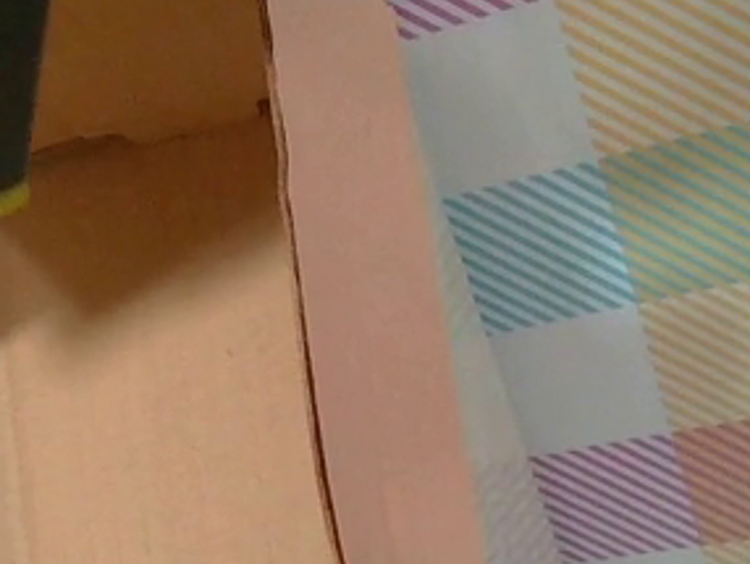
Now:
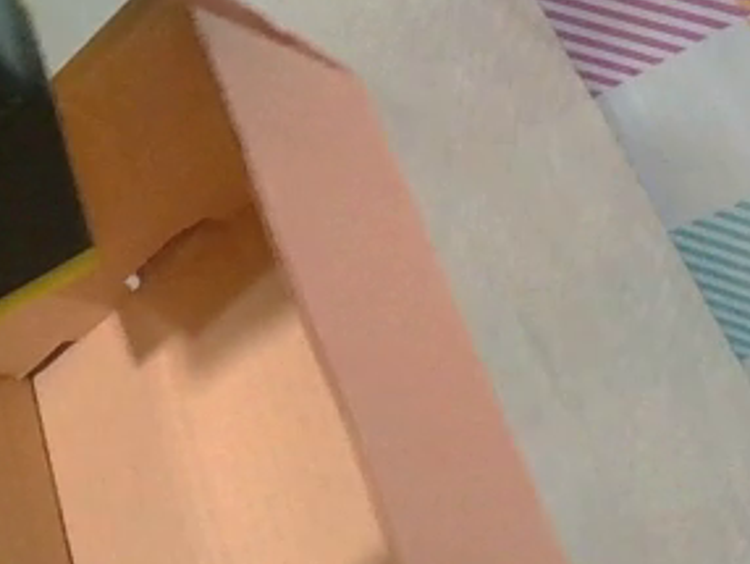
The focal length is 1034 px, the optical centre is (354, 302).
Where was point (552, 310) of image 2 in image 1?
hidden
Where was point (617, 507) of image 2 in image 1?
hidden
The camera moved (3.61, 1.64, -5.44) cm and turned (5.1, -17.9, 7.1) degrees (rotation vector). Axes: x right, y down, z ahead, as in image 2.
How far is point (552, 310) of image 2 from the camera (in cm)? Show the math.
In image 1: hidden, so can't triangulate
Depth ≈ 42.1 cm
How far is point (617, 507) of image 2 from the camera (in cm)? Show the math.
In image 1: hidden, so can't triangulate
Depth ≈ 40.4 cm
